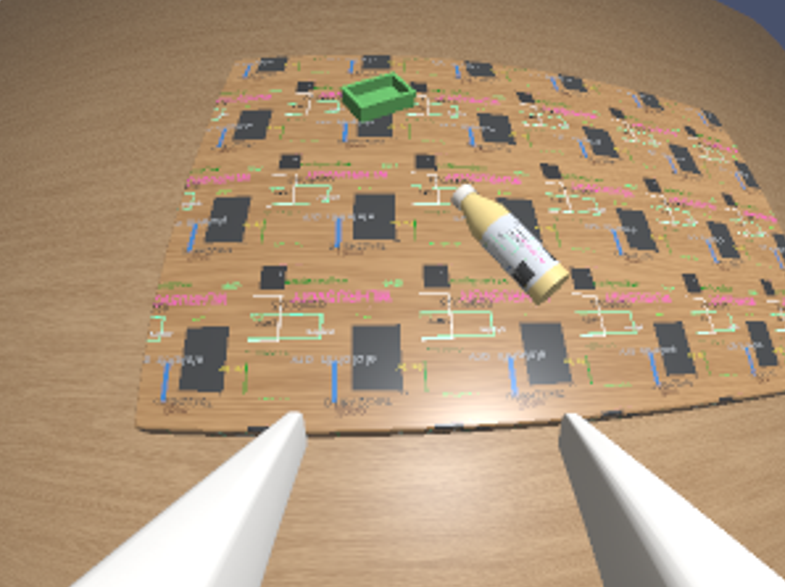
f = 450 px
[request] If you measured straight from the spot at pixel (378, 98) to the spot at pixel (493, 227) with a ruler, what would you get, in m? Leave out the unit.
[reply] 0.30
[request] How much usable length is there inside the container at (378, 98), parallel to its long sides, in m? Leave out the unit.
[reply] 0.08
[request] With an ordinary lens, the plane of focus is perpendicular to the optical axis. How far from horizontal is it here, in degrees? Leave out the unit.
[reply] 30
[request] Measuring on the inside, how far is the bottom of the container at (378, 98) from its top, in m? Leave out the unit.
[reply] 0.02
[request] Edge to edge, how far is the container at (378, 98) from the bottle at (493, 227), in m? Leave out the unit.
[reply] 0.19
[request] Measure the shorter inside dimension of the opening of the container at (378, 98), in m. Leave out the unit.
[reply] 0.05
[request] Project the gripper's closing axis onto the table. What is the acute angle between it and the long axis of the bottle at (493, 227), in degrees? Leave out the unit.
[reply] 51
